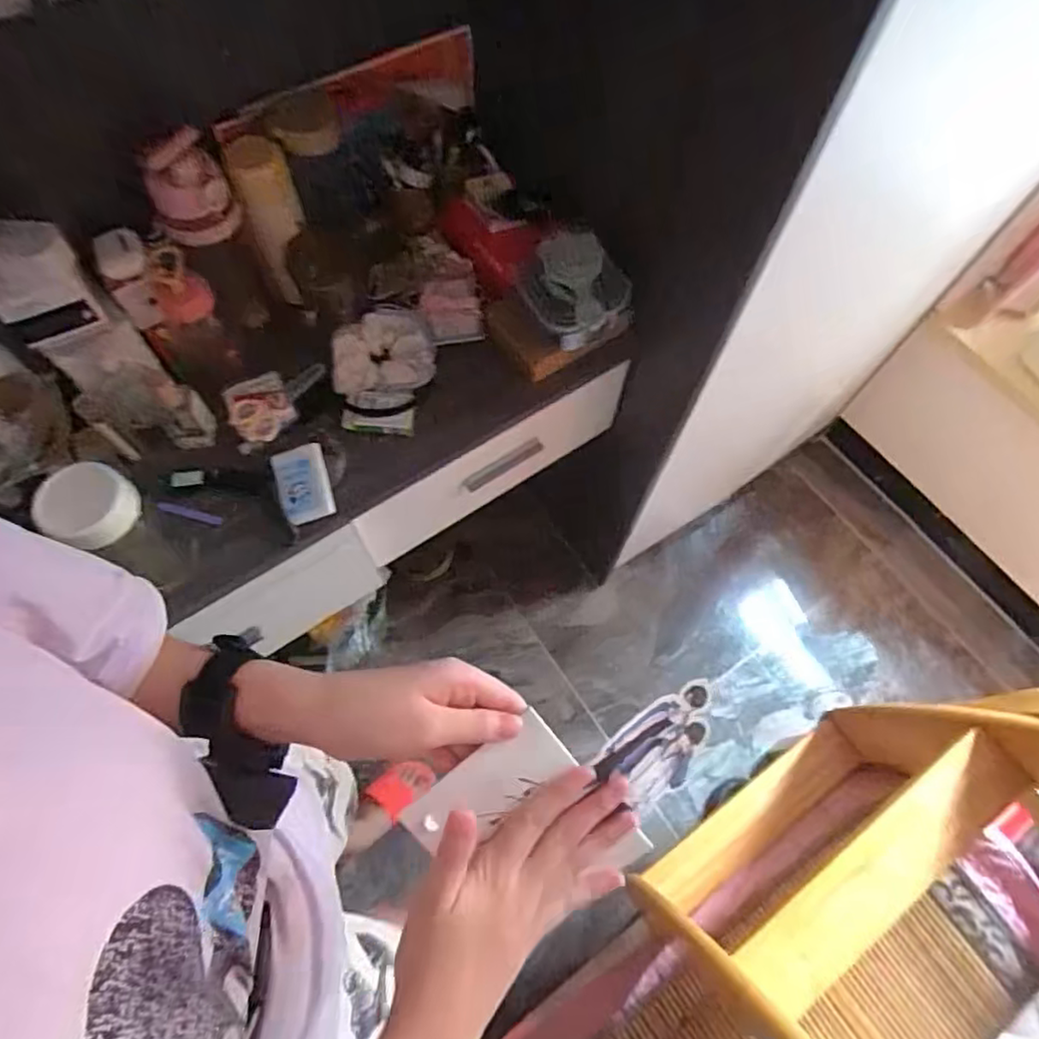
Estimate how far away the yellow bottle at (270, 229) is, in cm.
66.3
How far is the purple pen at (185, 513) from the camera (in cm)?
67.8
